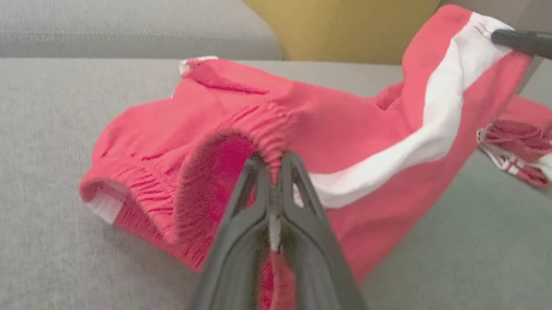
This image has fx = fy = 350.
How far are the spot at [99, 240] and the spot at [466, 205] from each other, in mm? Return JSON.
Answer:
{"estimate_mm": 291}
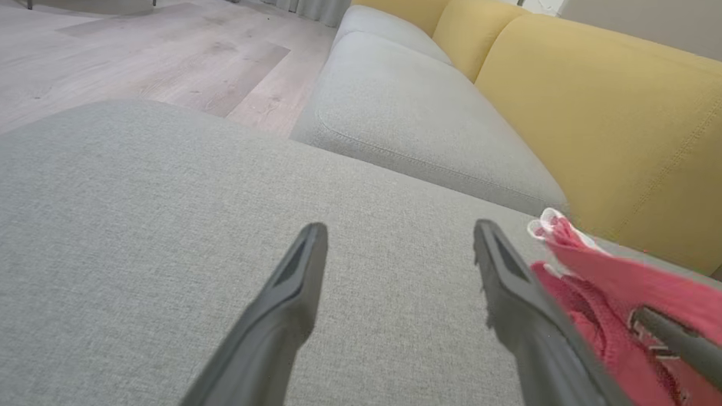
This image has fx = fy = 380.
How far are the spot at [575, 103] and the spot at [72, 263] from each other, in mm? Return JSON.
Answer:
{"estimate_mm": 971}
